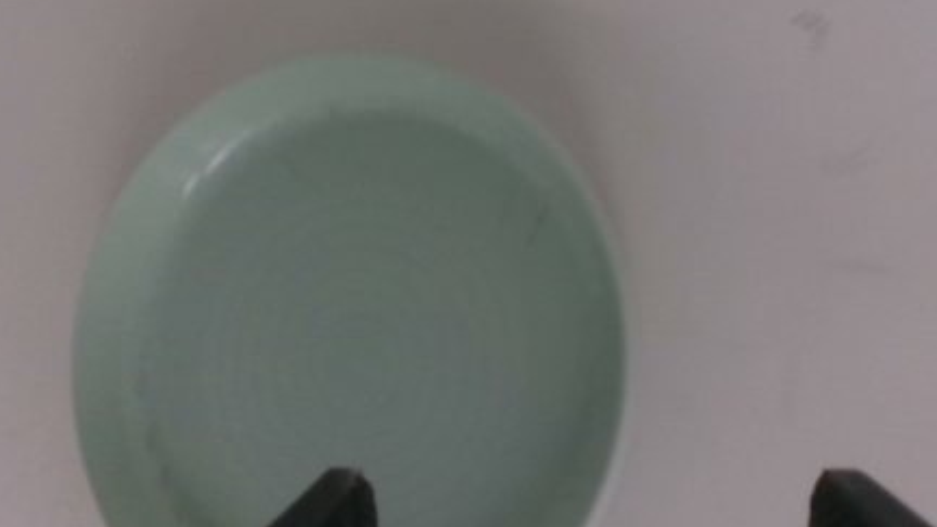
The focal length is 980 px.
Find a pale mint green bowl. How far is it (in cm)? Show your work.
Location: (354, 341)
Endpoints: (89, 270), (616, 432)
Size in pixels = sqrt((616 - 89)**2 + (432 - 270)**2) = 551 px
Actual size ~ 17.7 cm
Distance = focal length * actual size / size in pixels = 980 * 17.7 / 551 = 31.5 cm
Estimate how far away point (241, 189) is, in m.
0.33
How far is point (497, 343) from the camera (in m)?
0.30
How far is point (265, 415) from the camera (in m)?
0.32
